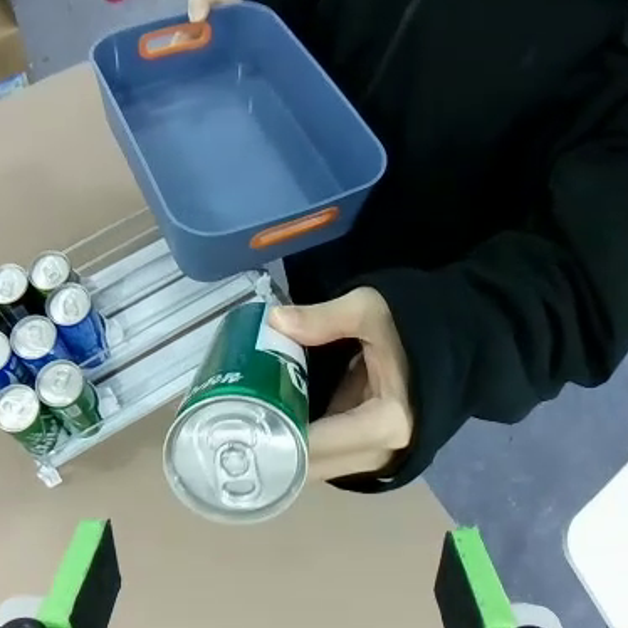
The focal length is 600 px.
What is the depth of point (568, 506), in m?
1.65
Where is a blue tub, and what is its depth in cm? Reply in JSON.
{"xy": [256, 163], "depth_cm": 58.1}
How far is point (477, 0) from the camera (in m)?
0.44
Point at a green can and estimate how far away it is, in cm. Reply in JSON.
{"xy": [69, 397], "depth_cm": 60.0}
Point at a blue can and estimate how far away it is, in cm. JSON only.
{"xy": [79, 323], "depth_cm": 63.9}
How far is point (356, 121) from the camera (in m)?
0.50
